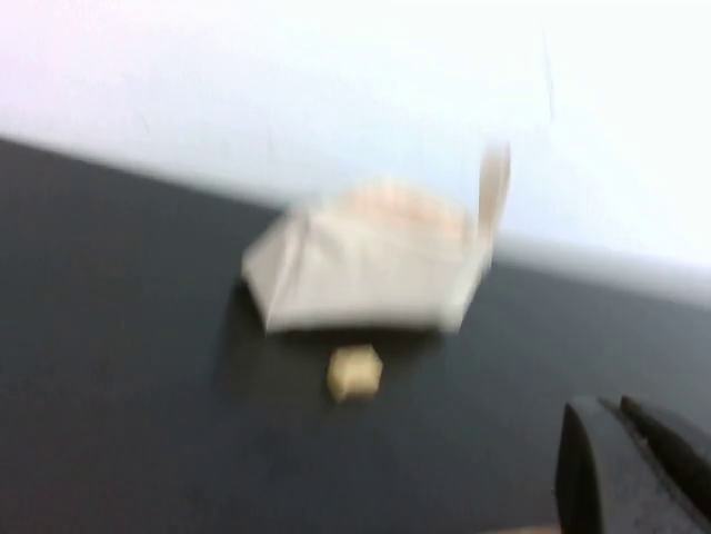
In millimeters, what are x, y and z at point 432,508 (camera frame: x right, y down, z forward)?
(50, 143, 414)

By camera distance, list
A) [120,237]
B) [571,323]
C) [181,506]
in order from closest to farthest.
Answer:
1. [181,506]
2. [120,237]
3. [571,323]

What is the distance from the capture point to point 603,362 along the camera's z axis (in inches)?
26.16

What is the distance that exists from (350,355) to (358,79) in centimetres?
27.1

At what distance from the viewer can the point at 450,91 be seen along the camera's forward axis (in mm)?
643

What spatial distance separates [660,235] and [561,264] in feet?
0.398

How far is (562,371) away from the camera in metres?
0.614

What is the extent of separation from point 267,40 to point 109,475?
0.389 metres

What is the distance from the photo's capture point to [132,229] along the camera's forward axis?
52.2cm

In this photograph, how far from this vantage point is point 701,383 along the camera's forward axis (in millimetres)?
729

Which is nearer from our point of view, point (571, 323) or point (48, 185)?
point (48, 185)

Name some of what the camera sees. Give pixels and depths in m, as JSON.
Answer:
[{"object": "case", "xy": [372, 273], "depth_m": 0.506}, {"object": "eraser", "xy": [353, 372], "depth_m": 0.467}]

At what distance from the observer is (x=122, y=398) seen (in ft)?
1.285

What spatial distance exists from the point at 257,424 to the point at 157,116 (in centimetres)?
31.9

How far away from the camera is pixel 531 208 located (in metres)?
0.750

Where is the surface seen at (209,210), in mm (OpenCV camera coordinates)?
(-125, -58, 592)

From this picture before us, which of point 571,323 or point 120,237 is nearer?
point 120,237

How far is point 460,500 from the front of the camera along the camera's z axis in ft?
1.411
